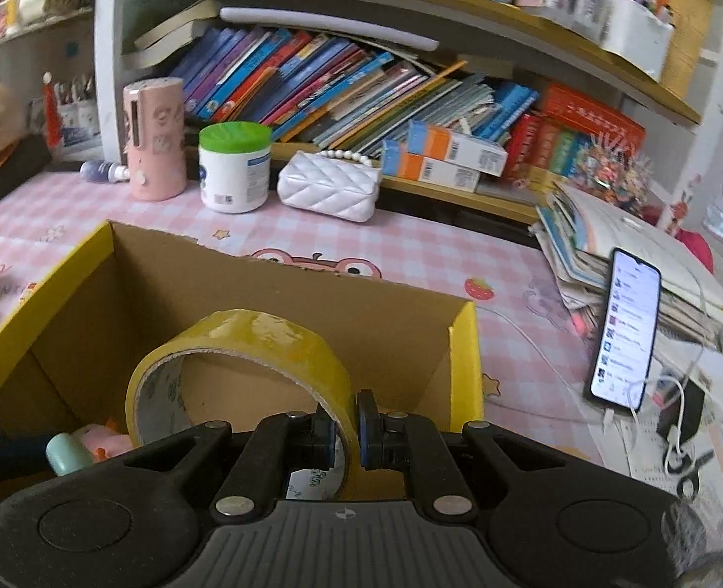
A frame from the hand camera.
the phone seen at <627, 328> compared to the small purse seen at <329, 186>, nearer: the phone
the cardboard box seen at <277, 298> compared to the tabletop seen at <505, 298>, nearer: the cardboard box
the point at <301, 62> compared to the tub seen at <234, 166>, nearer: the tub seen at <234, 166>
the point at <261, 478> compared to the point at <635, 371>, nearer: the point at <261, 478>
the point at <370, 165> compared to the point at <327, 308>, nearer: the point at <327, 308>
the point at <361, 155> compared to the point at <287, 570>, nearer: the point at <287, 570>
